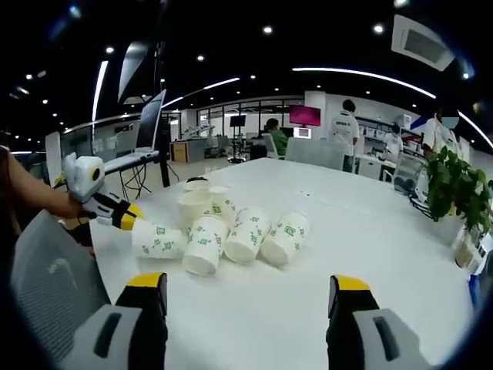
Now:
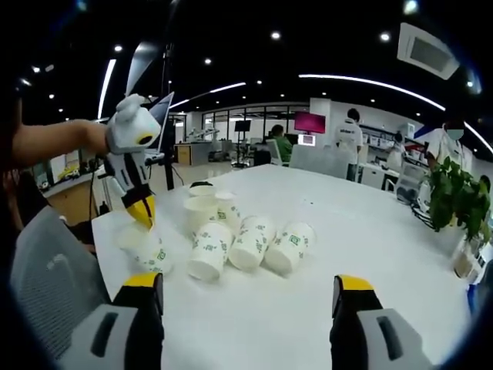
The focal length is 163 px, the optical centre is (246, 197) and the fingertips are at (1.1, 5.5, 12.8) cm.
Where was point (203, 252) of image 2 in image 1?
[198, 246]
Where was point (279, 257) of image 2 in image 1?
[274, 248]
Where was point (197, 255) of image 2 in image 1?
[192, 249]
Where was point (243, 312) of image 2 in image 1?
[240, 305]
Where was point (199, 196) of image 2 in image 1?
[192, 191]
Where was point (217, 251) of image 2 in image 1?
[212, 245]
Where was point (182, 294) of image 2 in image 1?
[179, 289]
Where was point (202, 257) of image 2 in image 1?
[197, 252]
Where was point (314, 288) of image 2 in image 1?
[311, 280]
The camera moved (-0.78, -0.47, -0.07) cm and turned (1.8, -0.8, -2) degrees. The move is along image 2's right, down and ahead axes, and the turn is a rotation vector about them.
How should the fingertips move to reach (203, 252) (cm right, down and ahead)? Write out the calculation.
Match in image 1: (198, 246)
Lens distortion: small
Corrected for the turn = (198, 246) rotated by (-1.8, 0.8, 2) degrees = (198, 250)
Shift in x = 198 - 203 = -5 px, too small to triangulate
Depth by eye ≈ 22.4 cm
Right of the camera ≈ -6.3 cm
Down from the camera ≈ 8.1 cm
Offset = (right, down, depth) - fingertips = (-6.3, 8.1, 22.4) - (1.1, 5.5, 12.8) = (-7.4, 2.6, 9.6) cm
Would closing now pinch that exact spot? no
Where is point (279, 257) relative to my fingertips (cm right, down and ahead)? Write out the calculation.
Match in image 1: (274, 248)
Lens distortion: small
Corrected for the turn = (274, 248) rotated by (-1.8, 0.8, 2) degrees = (275, 255)
Shift in x = 275 - 279 = -4 px, too small to triangulate
Depth by eye ≈ 24.3 cm
Right of the camera ≈ 5.1 cm
Down from the camera ≈ 9.5 cm
Offset = (right, down, depth) - fingertips = (5.1, 9.5, 24.3) - (1.1, 5.5, 12.8) = (4.0, 4.0, 11.5) cm
Would closing now pinch that exact spot? no
